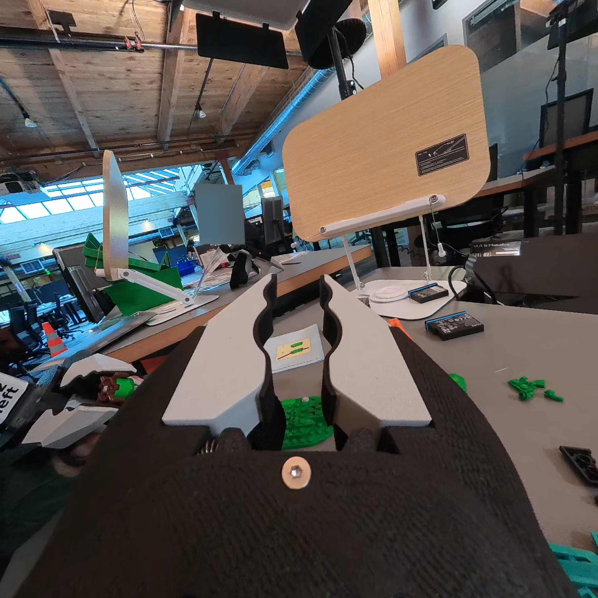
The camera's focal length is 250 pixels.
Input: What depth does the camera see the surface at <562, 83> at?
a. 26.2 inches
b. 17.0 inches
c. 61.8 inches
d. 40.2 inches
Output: d
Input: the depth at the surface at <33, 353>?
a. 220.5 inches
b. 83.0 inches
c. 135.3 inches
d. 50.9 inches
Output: c
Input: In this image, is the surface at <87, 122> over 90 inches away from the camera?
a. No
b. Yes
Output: b
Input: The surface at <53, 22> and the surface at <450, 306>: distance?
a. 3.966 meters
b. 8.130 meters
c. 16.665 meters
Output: a
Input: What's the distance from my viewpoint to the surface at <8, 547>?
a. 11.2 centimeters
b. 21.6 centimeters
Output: b
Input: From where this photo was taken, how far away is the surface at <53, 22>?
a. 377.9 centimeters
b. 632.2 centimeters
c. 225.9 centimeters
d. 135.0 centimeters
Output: c
